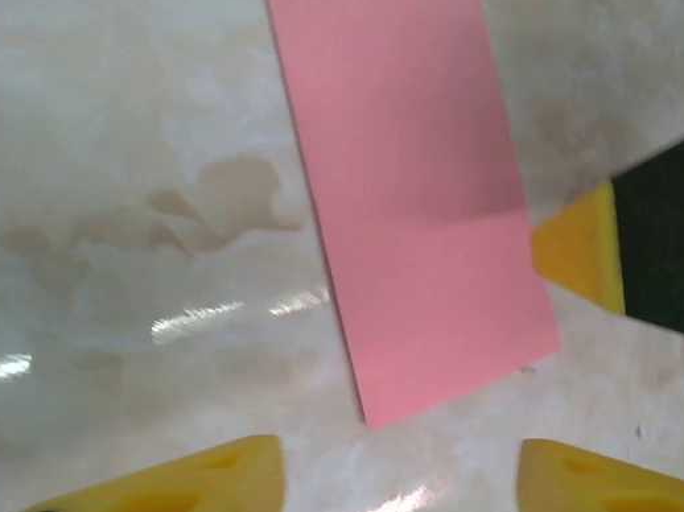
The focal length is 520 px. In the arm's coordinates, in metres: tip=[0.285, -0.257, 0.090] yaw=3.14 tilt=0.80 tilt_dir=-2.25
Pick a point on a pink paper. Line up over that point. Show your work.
Pink paper: at (395, 93)
Going straight down, the gripper lands at: (263, 413)
Gap right in the image ≈ 0.044 m
Gap up in the image ≈ 0.113 m
Image right, in the arm's axes = (cos(yaw), sin(yaw)) = (cos(3.14), sin(3.14)) = (-1.000, 0.002)
Image up, in the arm's axes = (-sin(yaw), cos(yaw)) = (-0.002, -1.000)
Move = gap right × image right + gap up × image up = 0.044 × (-1.000, 0.002) + 0.113 × (-0.002, -1.000) = (-0.044, -0.113) m
Target = tip + move = (0.285, -0.257) + (-0.044, -0.113) = (0.241, -0.370) m
Length of the move = √((-0.044)² + (-0.113)²) = 0.121 m
Lined up before the move (within 0.02 m)? 0.121 ≥ 0.02, so no
